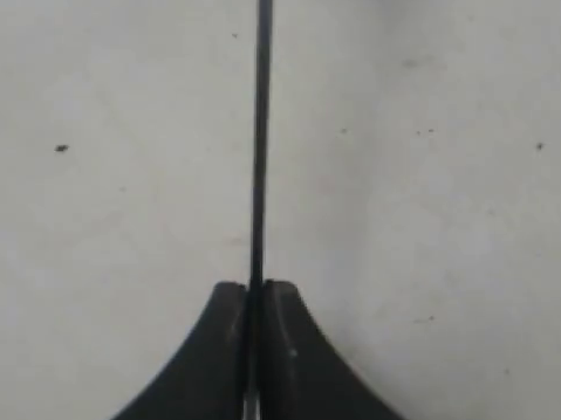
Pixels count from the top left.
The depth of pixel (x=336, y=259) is 0.162 metres.
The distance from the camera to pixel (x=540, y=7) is 0.134 metres.
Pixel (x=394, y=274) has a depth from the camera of 0.164 metres.
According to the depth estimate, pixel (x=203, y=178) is 0.152 metres from the camera.
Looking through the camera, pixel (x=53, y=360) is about 0.176 metres away.
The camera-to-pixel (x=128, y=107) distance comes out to 0.144 metres.
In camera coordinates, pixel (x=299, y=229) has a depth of 0.158 metres.
